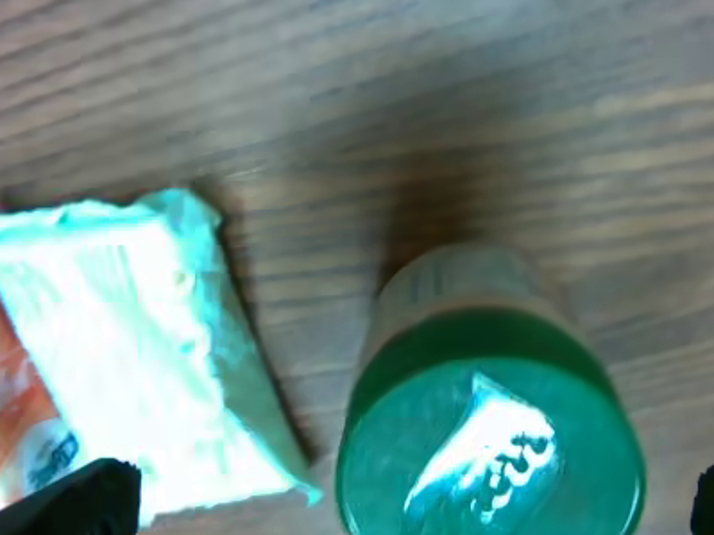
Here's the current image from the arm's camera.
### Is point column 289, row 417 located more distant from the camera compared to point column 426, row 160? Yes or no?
Yes

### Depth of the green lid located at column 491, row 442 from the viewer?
The green lid located at column 491, row 442 appears at a camera distance of 0.110 m.

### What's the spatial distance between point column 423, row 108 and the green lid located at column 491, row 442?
Measured point to point, point column 423, row 108 and the green lid located at column 491, row 442 are 0.106 m apart.

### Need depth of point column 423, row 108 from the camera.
The range from the camera to point column 423, row 108 is 0.176 m.

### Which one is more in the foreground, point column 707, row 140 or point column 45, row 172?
In this photo, of point column 707, row 140 and point column 45, row 172, the one closer to the camera is point column 707, row 140.

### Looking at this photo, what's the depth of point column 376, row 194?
Point column 376, row 194 is at a depth of 0.186 m.

